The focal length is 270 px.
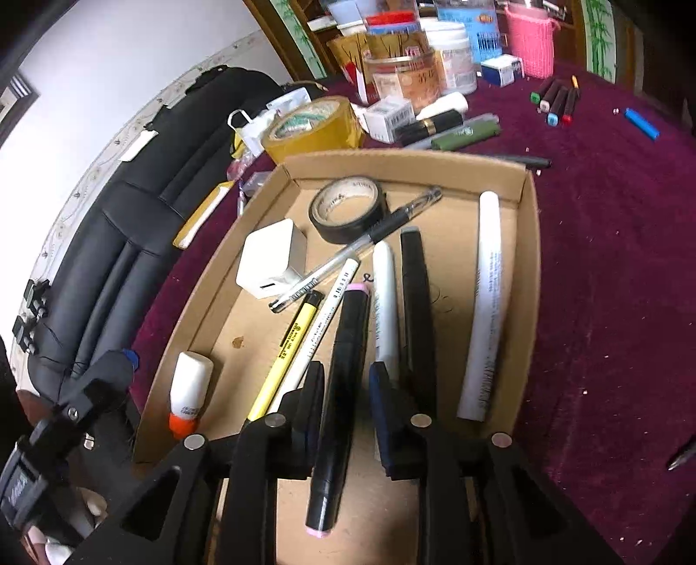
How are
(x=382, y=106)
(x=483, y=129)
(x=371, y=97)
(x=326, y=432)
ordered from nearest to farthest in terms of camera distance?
1. (x=326, y=432)
2. (x=483, y=129)
3. (x=382, y=106)
4. (x=371, y=97)

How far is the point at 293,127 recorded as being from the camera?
27.1cm

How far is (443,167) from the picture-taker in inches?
6.19

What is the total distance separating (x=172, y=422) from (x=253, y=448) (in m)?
0.15

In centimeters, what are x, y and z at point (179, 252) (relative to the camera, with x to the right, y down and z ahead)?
(-63.0, -18.3, 88.1)

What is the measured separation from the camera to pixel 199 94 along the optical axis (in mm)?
810

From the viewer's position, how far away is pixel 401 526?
10.1 cm

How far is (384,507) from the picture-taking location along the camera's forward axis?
10.9cm

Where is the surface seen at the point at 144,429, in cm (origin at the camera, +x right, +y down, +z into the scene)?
(-15.7, 10.2, 14.8)

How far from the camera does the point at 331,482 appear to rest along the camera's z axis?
0.11 metres

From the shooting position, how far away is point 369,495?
11.5 centimetres

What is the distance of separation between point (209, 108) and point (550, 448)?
1.40 meters

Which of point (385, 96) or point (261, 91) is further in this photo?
point (261, 91)

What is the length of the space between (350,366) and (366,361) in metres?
0.01

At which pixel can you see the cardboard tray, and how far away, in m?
(529, 278), 0.109 m

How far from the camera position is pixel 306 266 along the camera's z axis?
0.20 meters

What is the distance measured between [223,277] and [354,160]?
5.44 inches

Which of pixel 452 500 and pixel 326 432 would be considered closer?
pixel 452 500
